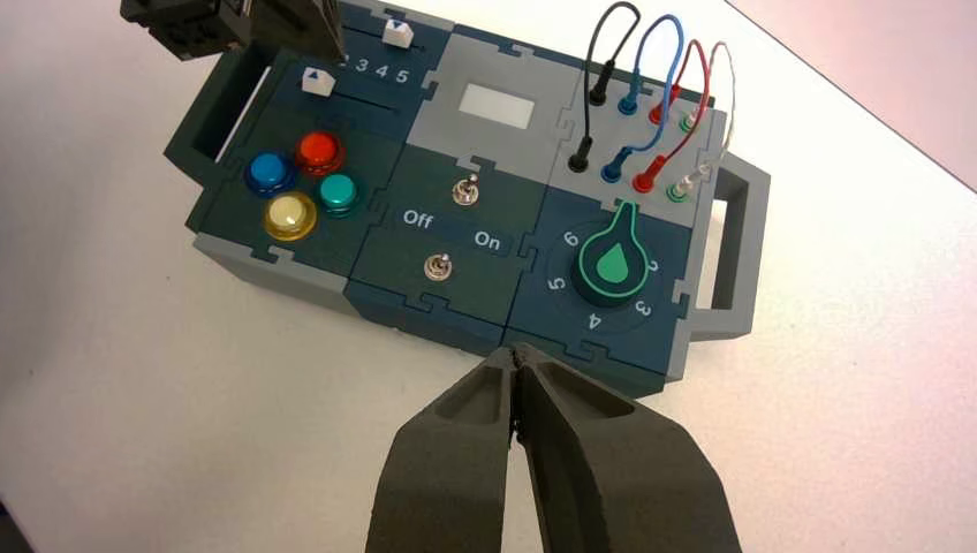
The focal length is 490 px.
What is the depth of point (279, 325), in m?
0.373
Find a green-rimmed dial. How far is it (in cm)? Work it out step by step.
Pixel: (608, 273)
Opposite edges: (593, 235), (644, 284)
Apparent size = √((644 − 593)² + (284 − 235)²) = 71 px
True size ≈ 4.1 cm
Depth = focal length × true size ÷ apparent size = 490 × 4.1 ÷ 71 = 28.3 cm
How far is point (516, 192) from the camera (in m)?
0.319
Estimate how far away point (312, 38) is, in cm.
27.7
